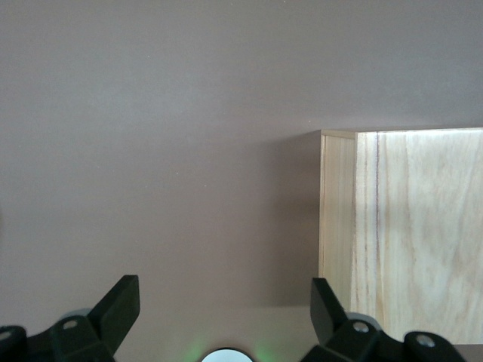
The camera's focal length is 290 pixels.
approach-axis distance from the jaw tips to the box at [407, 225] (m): 0.264
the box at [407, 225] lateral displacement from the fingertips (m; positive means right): 0.252
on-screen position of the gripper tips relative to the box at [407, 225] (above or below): below
